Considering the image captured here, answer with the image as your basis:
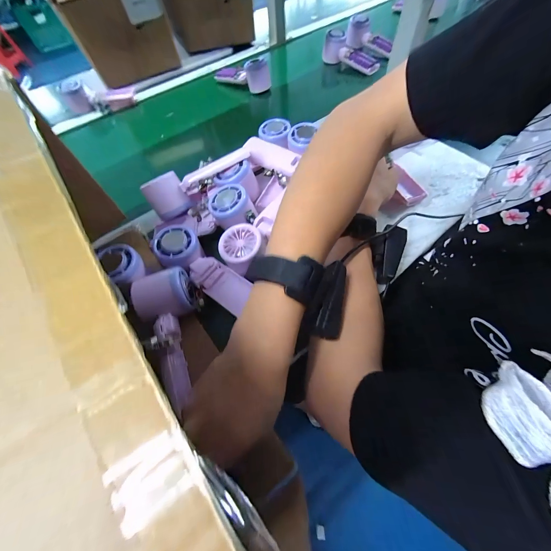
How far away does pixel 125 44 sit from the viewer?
1.956ft

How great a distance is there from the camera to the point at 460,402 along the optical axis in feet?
0.627

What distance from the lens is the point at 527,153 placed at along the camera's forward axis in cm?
19.7

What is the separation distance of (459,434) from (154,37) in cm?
92.4

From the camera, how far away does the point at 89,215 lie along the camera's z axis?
1.340 ft

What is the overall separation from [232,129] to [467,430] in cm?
72.0

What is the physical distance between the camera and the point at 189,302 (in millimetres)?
289

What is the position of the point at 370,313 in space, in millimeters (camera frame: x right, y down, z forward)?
(93, 37, 239)

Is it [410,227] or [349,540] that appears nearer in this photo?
[410,227]

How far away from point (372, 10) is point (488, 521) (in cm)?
130.7

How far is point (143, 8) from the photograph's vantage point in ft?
1.793

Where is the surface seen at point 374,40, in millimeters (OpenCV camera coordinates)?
(264, -623, 648)

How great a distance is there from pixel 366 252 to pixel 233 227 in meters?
0.160

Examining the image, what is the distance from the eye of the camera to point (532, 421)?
0.099m

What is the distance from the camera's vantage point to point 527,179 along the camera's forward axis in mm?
196

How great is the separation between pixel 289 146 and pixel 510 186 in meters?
0.285

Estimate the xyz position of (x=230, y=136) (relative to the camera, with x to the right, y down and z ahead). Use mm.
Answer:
(-121, -371, 653)

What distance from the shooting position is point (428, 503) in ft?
0.489

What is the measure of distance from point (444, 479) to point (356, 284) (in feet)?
0.517

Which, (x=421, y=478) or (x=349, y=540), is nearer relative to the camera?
(x=421, y=478)

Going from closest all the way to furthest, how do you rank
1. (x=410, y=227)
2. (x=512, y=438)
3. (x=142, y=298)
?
(x=512, y=438) < (x=142, y=298) < (x=410, y=227)

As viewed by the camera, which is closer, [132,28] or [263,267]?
[263,267]

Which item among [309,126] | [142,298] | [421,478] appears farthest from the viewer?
[309,126]
